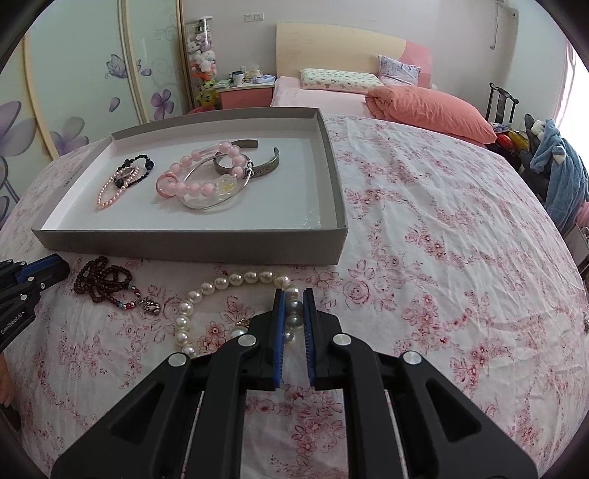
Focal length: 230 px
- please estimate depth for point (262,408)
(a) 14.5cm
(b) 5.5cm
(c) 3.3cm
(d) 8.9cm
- (d) 8.9cm
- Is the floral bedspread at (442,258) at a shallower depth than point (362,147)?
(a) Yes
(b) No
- (a) Yes
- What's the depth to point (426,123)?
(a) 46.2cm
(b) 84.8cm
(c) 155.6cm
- (b) 84.8cm
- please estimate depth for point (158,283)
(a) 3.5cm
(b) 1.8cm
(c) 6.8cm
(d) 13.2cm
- (d) 13.2cm
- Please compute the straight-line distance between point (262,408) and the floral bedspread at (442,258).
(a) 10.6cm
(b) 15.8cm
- (b) 15.8cm
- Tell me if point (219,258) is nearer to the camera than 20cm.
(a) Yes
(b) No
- (a) Yes
